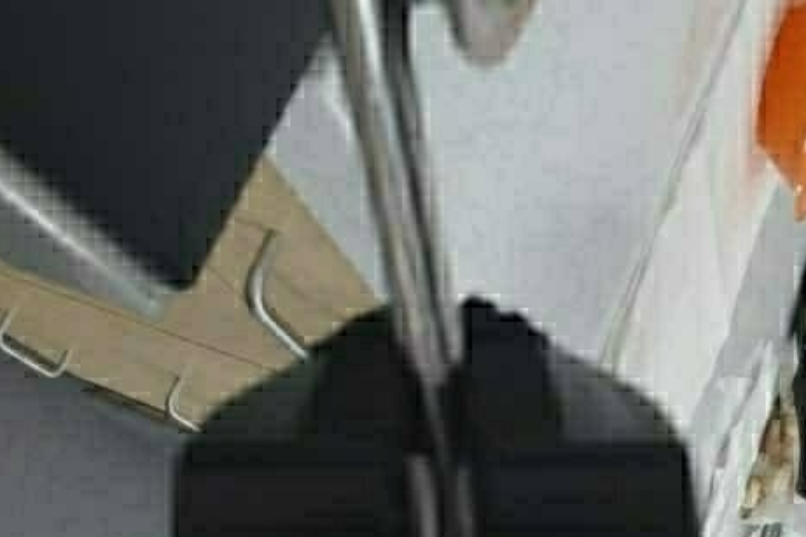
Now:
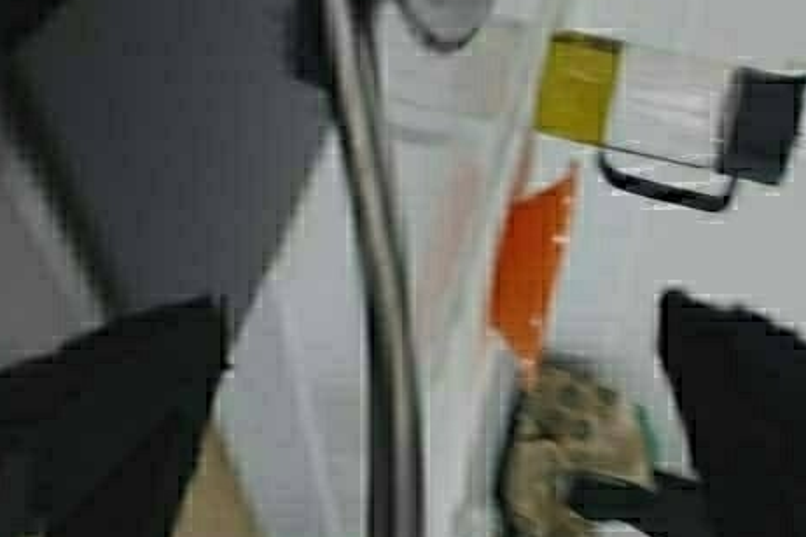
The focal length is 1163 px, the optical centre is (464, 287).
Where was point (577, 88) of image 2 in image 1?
out of view
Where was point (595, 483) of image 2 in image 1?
out of view
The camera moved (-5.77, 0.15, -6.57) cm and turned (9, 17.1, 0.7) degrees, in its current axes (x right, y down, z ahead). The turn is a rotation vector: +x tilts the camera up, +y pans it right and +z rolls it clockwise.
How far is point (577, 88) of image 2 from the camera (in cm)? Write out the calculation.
Same point in image 1: out of view, so can't triangulate
Estimated depth ≈ 83.2 cm
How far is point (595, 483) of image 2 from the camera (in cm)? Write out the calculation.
Same point in image 1: out of view, so can't triangulate
Estimated depth ≈ 144.3 cm
